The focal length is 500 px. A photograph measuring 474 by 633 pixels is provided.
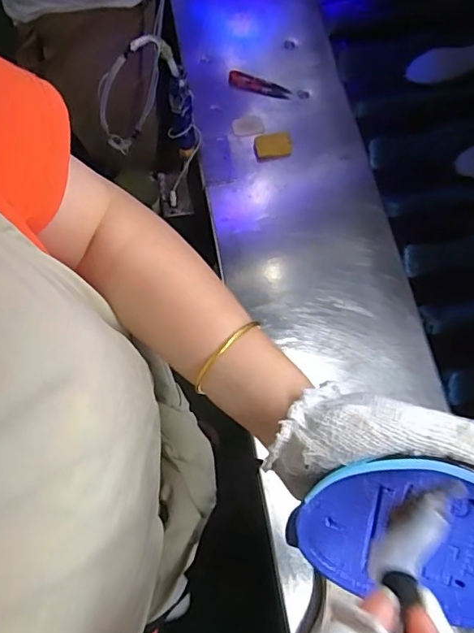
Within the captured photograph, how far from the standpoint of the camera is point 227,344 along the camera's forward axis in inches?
12.58

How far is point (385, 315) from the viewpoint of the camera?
683 mm

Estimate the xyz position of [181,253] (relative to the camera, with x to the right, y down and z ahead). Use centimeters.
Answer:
(-3.9, -4.1, 34.0)

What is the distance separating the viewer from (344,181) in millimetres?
784

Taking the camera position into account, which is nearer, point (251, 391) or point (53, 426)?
point (53, 426)

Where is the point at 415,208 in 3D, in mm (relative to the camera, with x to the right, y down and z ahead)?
(266, -160, 828)

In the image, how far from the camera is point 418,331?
2.227ft

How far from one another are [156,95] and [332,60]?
1.140ft

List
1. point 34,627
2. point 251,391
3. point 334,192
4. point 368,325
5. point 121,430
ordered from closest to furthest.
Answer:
point 34,627 → point 121,430 → point 251,391 → point 368,325 → point 334,192

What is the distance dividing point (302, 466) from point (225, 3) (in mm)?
955

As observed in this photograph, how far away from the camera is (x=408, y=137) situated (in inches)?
34.44

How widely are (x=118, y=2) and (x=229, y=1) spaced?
21.6 cm

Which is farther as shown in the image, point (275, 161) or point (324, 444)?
point (275, 161)

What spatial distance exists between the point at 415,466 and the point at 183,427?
239mm

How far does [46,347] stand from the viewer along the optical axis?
0.215 meters

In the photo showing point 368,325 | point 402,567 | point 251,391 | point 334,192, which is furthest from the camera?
point 334,192

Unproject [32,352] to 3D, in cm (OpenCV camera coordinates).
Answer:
(-8.8, 1.6, 20.6)

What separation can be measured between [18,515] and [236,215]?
597mm

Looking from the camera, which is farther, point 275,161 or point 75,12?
point 75,12

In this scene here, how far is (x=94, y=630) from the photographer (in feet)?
0.779

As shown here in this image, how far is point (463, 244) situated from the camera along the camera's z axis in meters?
0.791

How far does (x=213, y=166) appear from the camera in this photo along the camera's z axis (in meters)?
0.775

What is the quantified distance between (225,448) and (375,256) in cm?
33.4
